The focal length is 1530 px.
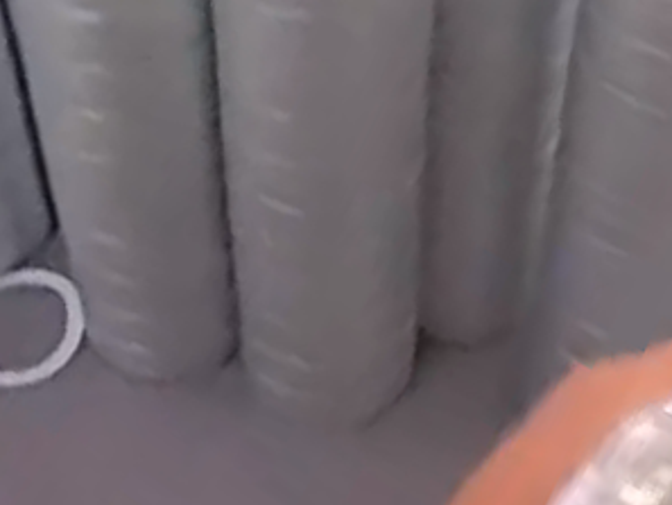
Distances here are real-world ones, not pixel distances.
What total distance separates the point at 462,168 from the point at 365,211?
4.1 cm

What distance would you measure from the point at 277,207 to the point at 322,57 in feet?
0.202

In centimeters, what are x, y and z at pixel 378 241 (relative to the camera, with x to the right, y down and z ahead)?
(1.4, -0.4, 50.9)

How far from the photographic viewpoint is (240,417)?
21.84 inches

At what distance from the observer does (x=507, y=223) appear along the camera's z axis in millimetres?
527

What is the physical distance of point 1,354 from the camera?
0.582 meters

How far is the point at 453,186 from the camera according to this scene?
1.701 feet

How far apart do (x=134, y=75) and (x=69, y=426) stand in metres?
0.147

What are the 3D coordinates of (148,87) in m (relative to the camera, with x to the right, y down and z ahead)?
(-0.059, -0.052, 0.481)

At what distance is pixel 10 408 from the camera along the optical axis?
1.858 feet

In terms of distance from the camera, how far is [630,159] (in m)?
0.462

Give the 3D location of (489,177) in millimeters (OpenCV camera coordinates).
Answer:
(52, -25, 518)

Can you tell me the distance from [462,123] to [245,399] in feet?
0.440

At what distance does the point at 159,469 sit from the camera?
1.779 feet

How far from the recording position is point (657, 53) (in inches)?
16.72

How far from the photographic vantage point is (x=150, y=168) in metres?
0.506

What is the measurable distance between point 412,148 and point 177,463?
147 millimetres
